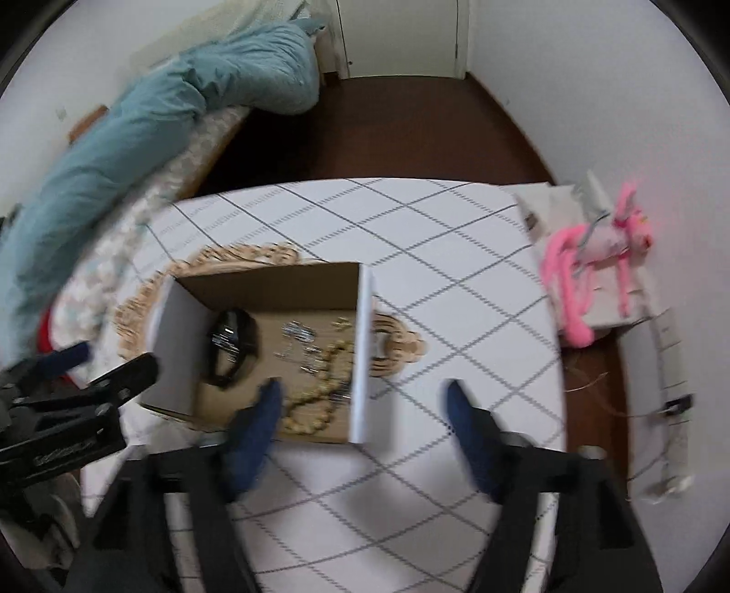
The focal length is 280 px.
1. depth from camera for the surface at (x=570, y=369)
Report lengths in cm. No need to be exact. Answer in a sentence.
The distance from the camera to the surface at (x=570, y=369) is 60 cm.
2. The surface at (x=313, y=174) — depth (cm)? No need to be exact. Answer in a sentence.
The depth at the surface at (x=313, y=174) is 104 cm.
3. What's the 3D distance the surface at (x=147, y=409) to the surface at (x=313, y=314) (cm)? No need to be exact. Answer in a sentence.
Measured in 3D, the distance from the surface at (x=147, y=409) to the surface at (x=313, y=314) is 22 cm.
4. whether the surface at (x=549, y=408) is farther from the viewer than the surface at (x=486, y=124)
no
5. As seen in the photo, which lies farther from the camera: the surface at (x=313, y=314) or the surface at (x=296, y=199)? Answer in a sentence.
Comparing the surface at (x=313, y=314) with the surface at (x=296, y=199), the object at greater depth is the surface at (x=296, y=199).
